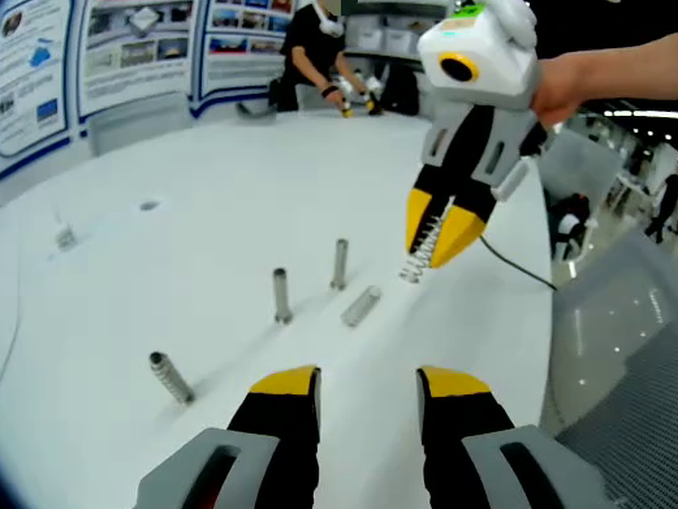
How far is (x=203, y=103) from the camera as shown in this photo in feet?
5.924

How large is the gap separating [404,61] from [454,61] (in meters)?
2.637

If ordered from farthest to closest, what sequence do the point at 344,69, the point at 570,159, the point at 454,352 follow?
the point at 344,69, the point at 570,159, the point at 454,352

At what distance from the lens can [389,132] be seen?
102.3cm

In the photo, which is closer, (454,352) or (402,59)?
(454,352)

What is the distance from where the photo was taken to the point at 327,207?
436 mm

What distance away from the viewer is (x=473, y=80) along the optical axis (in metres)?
0.131

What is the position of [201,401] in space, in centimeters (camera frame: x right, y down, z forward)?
(-10.8, 11.4, 17.3)

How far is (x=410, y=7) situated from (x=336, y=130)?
1.921m

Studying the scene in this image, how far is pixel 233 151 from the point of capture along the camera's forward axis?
0.645 metres

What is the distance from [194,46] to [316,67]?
117.1 cm

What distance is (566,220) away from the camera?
28.60 inches

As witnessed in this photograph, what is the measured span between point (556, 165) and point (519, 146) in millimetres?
1271

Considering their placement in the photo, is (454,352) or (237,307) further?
(237,307)

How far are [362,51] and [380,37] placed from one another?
0.841 feet

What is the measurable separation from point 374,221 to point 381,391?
265 mm

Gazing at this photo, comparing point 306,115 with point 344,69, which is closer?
point 306,115

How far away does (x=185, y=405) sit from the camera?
0.546 feet

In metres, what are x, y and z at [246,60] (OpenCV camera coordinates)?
(-0.845, -1.646, 1.865)

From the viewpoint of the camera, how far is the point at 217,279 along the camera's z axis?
11.13 inches

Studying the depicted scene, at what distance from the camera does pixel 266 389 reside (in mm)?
84

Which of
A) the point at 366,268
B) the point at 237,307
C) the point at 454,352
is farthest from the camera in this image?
the point at 366,268

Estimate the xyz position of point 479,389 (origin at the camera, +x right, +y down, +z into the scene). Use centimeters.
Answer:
(4.5, 4.6, 7.5)
